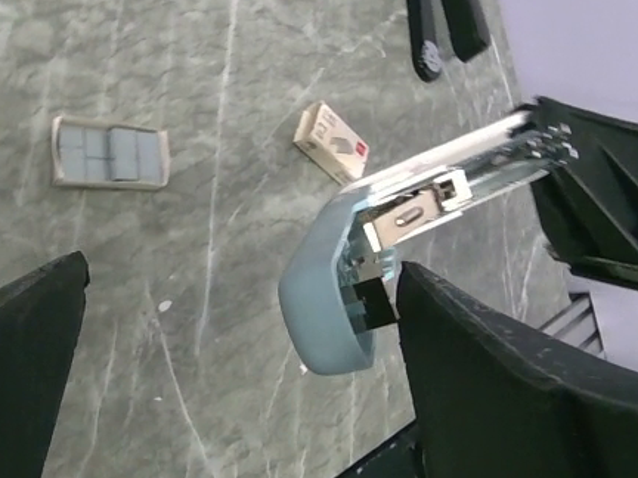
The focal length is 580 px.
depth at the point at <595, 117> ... 0.259 metres.
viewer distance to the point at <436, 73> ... 0.522 metres.
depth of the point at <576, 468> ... 0.069 metres.
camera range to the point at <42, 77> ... 0.260 metres.
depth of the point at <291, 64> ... 0.392 metres.
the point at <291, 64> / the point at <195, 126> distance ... 0.102 metres.
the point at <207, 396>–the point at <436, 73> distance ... 0.356 metres.
